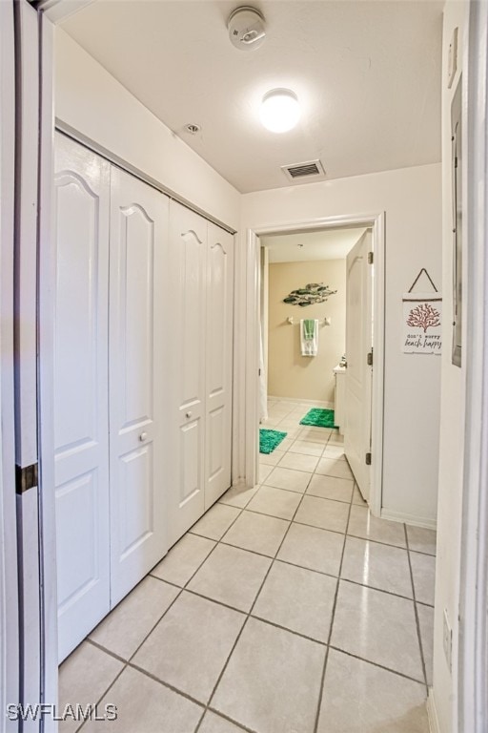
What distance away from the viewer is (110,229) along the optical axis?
1393mm

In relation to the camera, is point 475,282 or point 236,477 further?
point 236,477

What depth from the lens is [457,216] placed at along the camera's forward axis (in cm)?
85

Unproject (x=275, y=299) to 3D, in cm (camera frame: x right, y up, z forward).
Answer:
(57, 120, 568)

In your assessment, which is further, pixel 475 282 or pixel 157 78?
pixel 157 78

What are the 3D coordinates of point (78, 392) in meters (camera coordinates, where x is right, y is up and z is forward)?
(-0.67, -0.11, 1.29)

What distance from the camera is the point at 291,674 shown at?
1.21 m

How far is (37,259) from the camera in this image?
0.80 metres

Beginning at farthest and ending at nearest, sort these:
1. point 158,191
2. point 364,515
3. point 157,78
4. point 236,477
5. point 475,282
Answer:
point 236,477
point 364,515
point 158,191
point 157,78
point 475,282

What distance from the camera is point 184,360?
198 centimetres

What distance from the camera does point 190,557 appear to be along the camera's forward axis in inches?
72.7

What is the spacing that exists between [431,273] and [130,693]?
8.65ft

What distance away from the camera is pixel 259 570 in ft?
5.76

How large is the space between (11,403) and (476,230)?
0.97m

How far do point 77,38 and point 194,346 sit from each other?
145cm

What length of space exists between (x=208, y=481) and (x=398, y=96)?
8.12 feet

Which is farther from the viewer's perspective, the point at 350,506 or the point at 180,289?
the point at 350,506

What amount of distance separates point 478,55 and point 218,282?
78.1 inches

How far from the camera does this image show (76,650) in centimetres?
130

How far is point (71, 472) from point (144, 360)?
610 millimetres

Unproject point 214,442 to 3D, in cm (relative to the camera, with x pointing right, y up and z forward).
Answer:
(-22, -57, 239)

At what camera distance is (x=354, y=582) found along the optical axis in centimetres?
168

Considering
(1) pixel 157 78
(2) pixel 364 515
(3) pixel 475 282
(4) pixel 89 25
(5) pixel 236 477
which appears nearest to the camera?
(3) pixel 475 282
